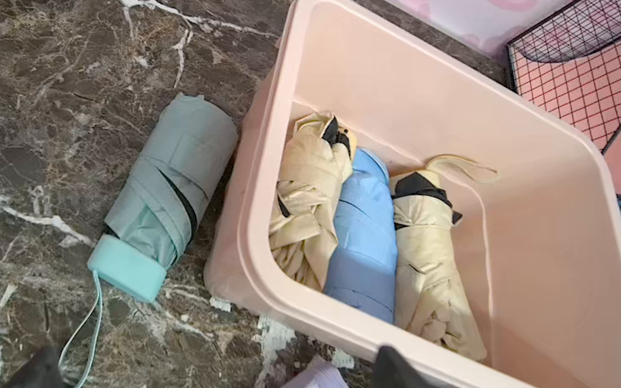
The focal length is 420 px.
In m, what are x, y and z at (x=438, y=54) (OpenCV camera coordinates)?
(0.094, -0.102, 0.343)

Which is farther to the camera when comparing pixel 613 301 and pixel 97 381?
pixel 613 301

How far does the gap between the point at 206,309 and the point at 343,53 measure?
0.22 meters

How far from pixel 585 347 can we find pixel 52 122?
425mm

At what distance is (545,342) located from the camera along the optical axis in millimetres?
390

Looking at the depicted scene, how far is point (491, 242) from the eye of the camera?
1.481 feet

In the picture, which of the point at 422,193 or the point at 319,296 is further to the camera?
the point at 422,193

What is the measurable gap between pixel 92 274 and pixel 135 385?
77 mm

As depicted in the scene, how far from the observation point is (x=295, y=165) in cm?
36.0

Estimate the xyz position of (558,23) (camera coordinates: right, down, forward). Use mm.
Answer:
(328, -224, 646)

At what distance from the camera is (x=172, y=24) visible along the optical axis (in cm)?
39.8

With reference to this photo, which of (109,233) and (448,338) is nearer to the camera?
(109,233)

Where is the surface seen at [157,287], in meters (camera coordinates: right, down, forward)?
(-0.111, 0.063, 0.300)

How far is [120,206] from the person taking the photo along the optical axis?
0.974 feet

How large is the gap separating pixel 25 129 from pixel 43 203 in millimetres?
60

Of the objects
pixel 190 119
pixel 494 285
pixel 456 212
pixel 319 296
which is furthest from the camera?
pixel 456 212

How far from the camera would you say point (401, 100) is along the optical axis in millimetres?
369

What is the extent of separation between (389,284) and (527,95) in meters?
0.39

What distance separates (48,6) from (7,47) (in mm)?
56

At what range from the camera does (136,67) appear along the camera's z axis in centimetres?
36.2

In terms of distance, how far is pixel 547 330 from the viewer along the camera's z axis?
391 mm

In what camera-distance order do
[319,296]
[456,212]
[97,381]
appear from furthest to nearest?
1. [456,212]
2. [97,381]
3. [319,296]

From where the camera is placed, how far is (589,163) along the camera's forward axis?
15.79 inches
